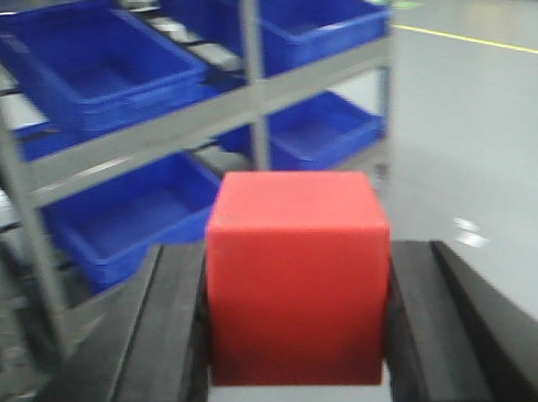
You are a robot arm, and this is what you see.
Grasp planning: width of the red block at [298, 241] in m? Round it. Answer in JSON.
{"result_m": 0.03}
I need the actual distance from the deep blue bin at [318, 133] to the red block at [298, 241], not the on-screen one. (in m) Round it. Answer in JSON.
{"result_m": 1.86}
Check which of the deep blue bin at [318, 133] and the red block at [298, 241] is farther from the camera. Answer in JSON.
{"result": "deep blue bin"}
